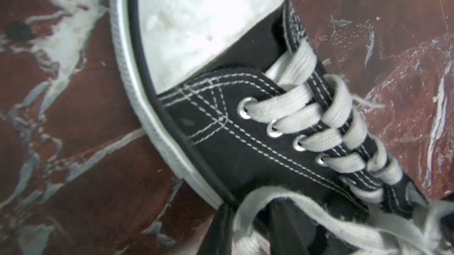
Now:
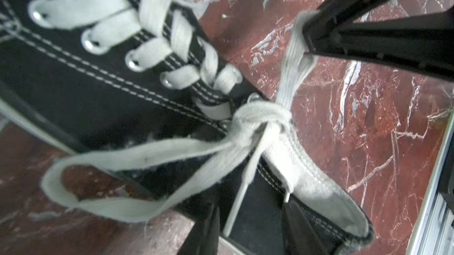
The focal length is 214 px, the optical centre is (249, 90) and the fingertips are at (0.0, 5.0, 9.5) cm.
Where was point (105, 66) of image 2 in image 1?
[276, 147]
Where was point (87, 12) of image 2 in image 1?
[284, 109]
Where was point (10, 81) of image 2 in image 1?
[213, 164]
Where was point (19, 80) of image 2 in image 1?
[218, 162]
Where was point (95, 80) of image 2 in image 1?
[267, 159]
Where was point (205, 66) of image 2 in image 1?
[375, 160]
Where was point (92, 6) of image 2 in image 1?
[289, 104]
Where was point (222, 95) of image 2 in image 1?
[382, 183]
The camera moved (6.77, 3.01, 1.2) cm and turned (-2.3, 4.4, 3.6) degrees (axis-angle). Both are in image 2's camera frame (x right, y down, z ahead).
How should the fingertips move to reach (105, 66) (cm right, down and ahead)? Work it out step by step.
In image 1: (276, 147)
Lens distortion: small
Corrected for the turn = (276, 147) rotated by (2.3, -4.4, -3.6) degrees = (262, 136)
Parallax in x = 262 - 105 = 157 px
Pixels from centre = 262 - 249 = 13 px
Depth = (focal length * move right - pixels from centre * move ahead) / parallax = (214 * 6.77 - 13 * 1.2) / 157 = (1448.78 - 15.6) / 157 = 1433.18 / 157 = 9.1 cm
Right of the camera = (x - centre x) * depth / focal length = (105 - 249) * 9.1 / 214 = -6.1 cm
Down from the camera = (y - centre y) * depth / focal length = (66 - 90) * 9.1 / 214 = -1.0 cm
Offset = (right, down, depth) - fingertips = (-6.1, -1.0, 9.1) - (0.0, 5.0, 9.5) = (-6.1, -6.0, -0.4) cm
Would closing now pinch that exact spot? no
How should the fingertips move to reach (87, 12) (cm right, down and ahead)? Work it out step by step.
In image 1: (284, 109)
Lens distortion: small
Corrected for the turn = (284, 109) rotated by (2.3, -4.4, -3.6) degrees = (268, 99)
Parallax in x = 268 - 87 = 181 px
Pixels from centre = 268 - 249 = 19 px
Depth = (focal length * move right - pixels from centre * move ahead) / parallax = (214 * 6.77 - 19 * 1.2) / 181 = (1448.78 - 22.8) / 181 = 1425.98 / 181 = 7.9 cm
Right of the camera ~ -6.0 cm
Down from the camera ~ -2.7 cm
Offset = (right, down, depth) - fingertips = (-6.0, -2.7, 7.9) - (0.0, 5.0, 9.5) = (-6.0, -7.7, -1.6) cm
Would closing now pinch that exact spot? no
